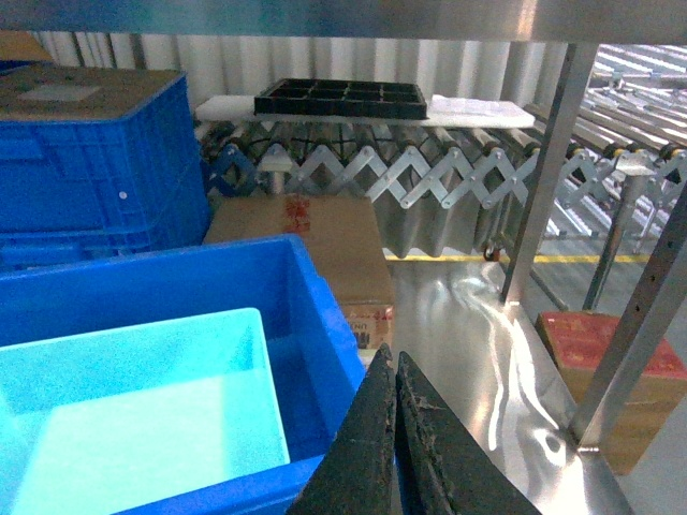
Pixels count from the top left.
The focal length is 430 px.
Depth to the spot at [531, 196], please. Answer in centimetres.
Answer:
91.0 cm.
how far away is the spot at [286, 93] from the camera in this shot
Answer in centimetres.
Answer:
127.5 cm.
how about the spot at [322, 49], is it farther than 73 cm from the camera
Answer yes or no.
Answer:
Yes.
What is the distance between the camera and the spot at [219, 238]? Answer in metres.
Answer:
0.917 m.
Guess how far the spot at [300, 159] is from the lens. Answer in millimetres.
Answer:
1105 mm.
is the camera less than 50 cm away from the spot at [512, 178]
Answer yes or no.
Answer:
No.
